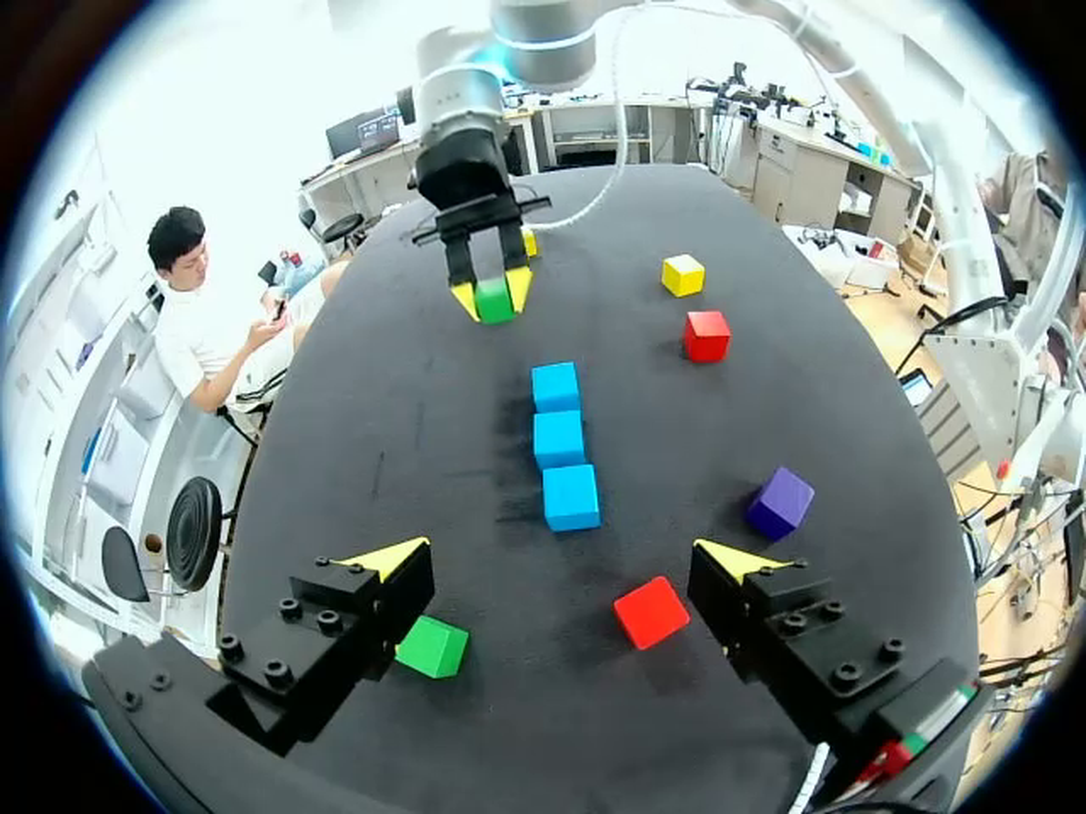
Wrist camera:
(1) Which one is deeper in the image, the green cube at (431, 648) or the yellow cube at (684, 275)?
Solution: The yellow cube
(2) 1.3 centimetres: is the blue cube at (570, 501) wider than that?
Solution: Yes
(3) How far are the red cube at (706, 338) and the green cube at (431, 648) from each other, in cm?
Solution: 28.2 centimetres
